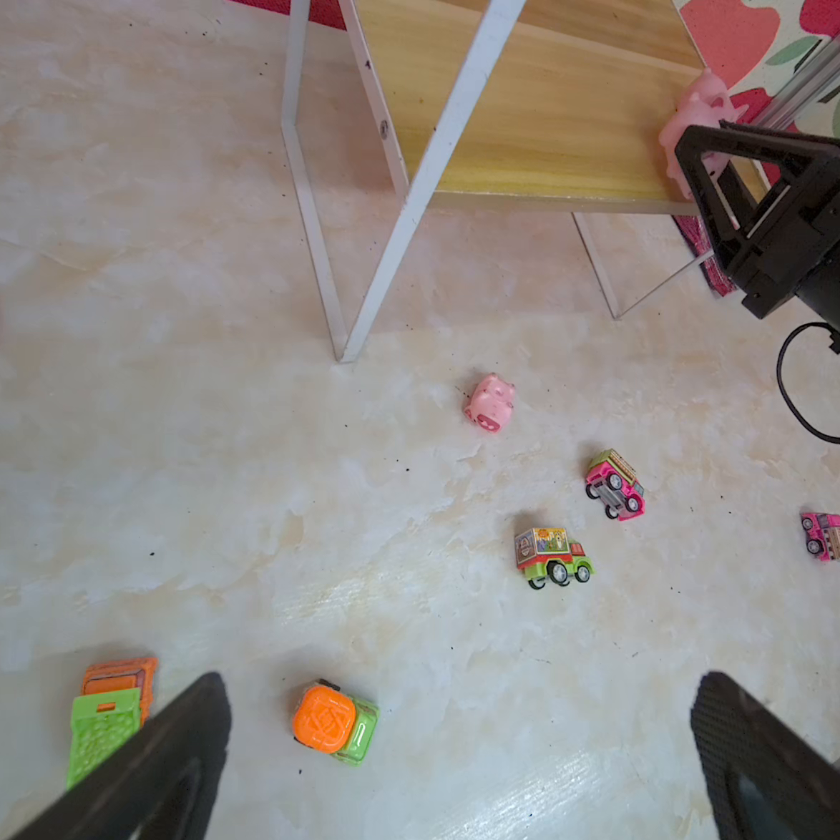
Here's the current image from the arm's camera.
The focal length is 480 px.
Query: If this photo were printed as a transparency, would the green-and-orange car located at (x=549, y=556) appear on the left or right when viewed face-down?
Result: left
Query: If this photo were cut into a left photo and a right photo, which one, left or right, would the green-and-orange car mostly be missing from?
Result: left
